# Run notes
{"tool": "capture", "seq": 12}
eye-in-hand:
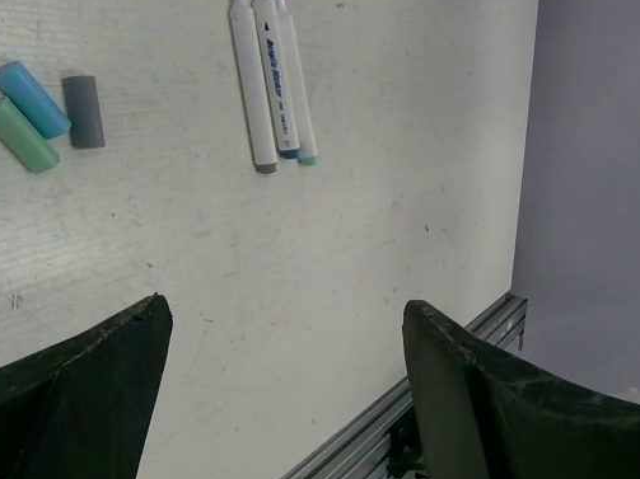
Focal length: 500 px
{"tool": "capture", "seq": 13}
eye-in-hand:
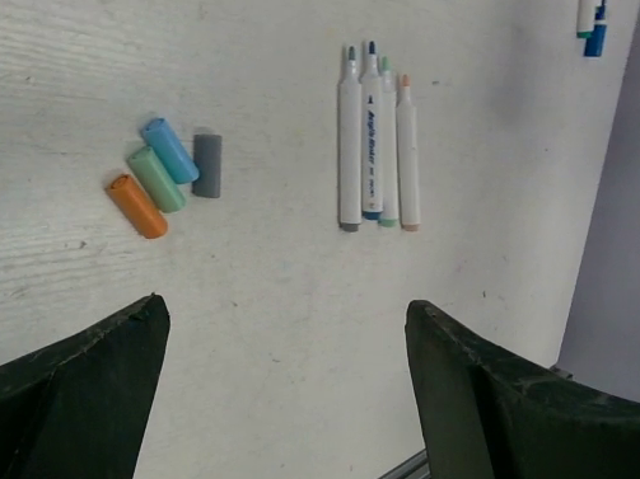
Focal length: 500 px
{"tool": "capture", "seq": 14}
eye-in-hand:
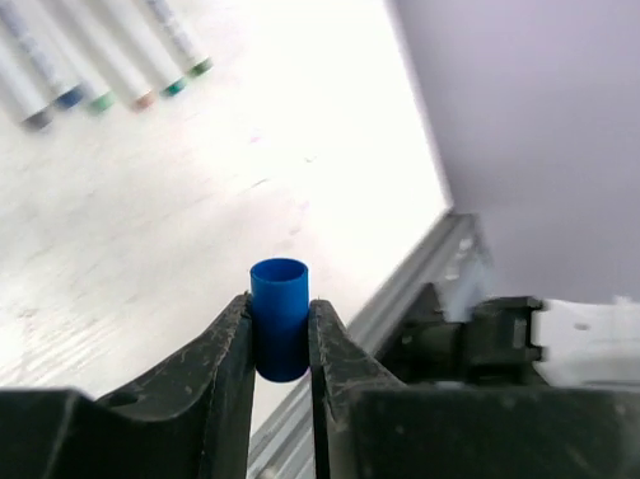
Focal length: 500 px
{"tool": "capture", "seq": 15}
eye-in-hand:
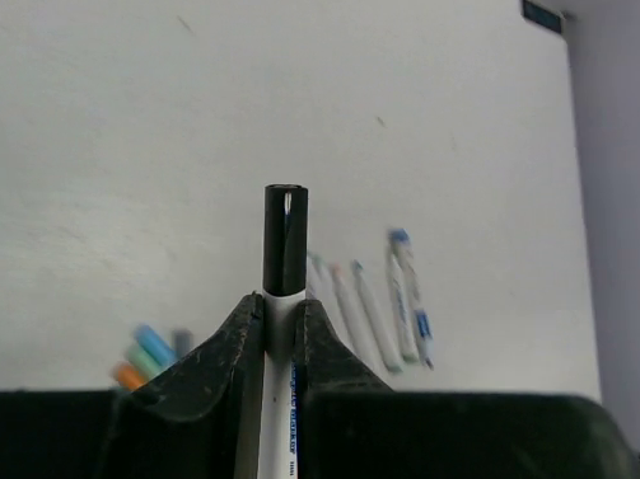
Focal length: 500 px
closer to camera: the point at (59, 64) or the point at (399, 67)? That's the point at (59, 64).
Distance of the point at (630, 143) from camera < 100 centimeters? yes
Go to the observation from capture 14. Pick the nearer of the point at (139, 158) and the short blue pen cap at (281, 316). The nearer one is the short blue pen cap at (281, 316).
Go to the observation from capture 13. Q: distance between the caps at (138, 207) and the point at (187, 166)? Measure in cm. The distance is about 2.9 centimeters.
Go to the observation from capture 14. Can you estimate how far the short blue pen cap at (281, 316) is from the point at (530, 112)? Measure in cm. Roughly 62.7 centimeters in a straight line.
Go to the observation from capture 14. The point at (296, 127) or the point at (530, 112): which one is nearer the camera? The point at (296, 127) is nearer.
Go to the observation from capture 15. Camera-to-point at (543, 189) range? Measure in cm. Maybe 66.4 centimeters.
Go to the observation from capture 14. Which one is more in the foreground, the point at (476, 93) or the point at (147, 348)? The closer one is the point at (147, 348).
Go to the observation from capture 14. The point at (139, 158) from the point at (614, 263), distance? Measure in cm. About 64.5 centimeters apart.
